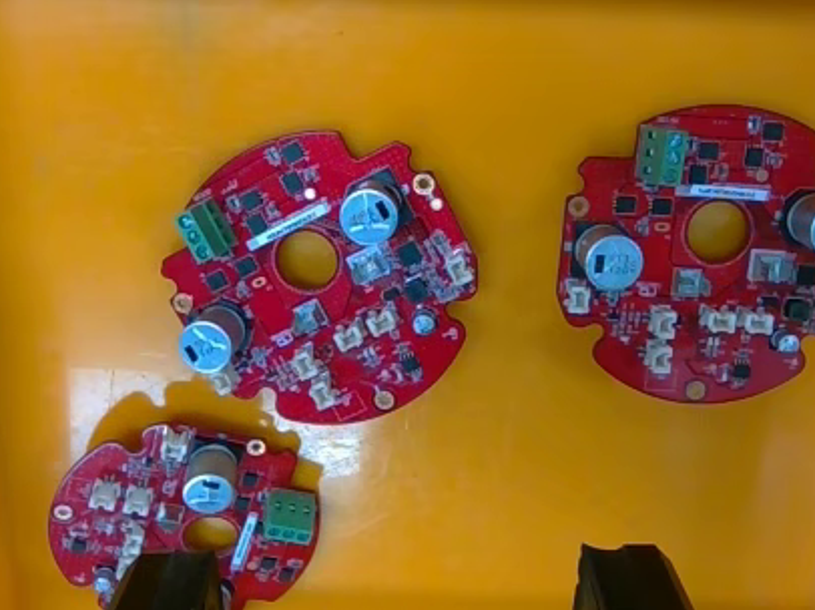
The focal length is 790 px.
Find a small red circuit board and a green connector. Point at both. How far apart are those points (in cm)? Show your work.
Small red circuit board: at (133, 504), depth ≈ 25.7 cm
Green connector: at (294, 516), depth ≈ 26.5 cm
Offset across the image ≈ 5.2 cm
Depth offset = 26.5 − 25.7 = 0.8 cm
Straight-line distance = √(offset across the image² + depth offset²) = √(5.2² + 0.8²) = 5.3 cm
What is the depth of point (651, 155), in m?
0.220
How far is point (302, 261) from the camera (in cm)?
24.2
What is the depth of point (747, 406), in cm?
25.9
